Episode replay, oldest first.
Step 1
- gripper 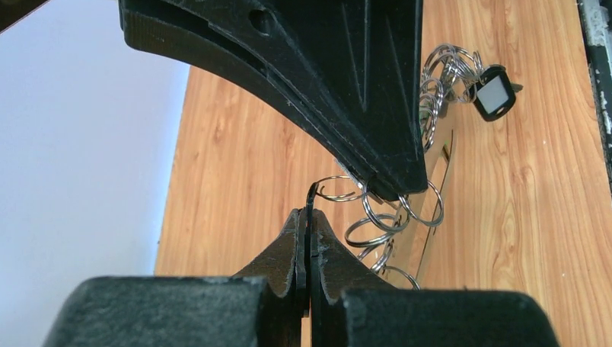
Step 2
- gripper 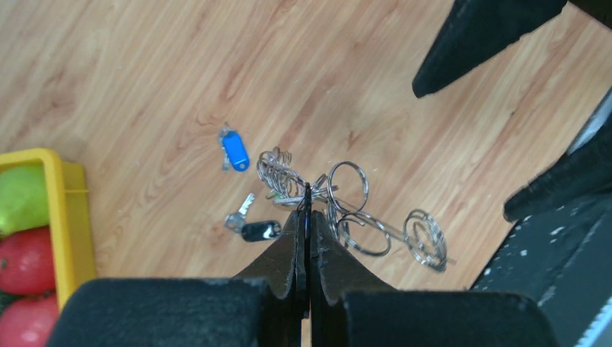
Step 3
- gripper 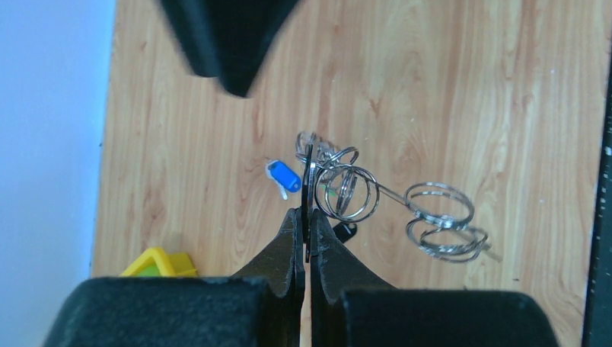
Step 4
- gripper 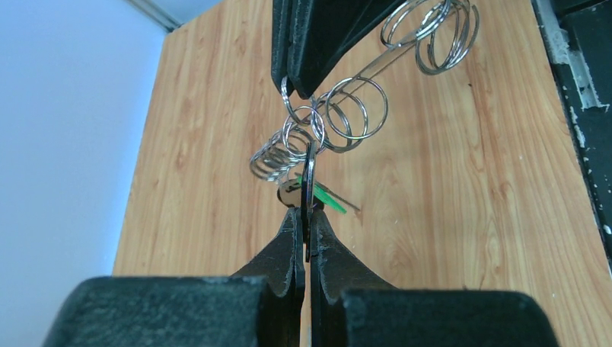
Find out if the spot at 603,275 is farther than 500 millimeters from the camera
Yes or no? No.
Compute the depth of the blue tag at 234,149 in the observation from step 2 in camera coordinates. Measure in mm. 392 millimeters.
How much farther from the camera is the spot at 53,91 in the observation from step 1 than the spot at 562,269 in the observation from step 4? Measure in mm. 337 millimeters.
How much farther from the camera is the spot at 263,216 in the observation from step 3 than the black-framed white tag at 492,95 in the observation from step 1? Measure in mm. 258 millimeters.
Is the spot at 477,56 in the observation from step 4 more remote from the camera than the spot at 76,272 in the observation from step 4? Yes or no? No.
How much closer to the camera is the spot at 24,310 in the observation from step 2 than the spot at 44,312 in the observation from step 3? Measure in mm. 212 millimeters.
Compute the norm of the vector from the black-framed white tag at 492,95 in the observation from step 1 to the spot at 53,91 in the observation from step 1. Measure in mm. 699 millimeters.
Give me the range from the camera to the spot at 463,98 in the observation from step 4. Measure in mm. 344 millimeters.
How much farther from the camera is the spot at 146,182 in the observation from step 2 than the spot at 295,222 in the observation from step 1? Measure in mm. 286 millimeters.
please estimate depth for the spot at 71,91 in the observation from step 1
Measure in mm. 613 millimeters.
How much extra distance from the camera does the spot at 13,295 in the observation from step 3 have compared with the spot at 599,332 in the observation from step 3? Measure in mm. 254 millimeters.
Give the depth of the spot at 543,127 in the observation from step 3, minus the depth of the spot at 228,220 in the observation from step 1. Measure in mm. -259 millimeters.
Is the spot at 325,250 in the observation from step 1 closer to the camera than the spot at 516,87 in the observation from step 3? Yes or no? Yes.
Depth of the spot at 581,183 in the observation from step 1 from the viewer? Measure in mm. 276 millimeters.
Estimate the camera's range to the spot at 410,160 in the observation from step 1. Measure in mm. 120 millimeters.
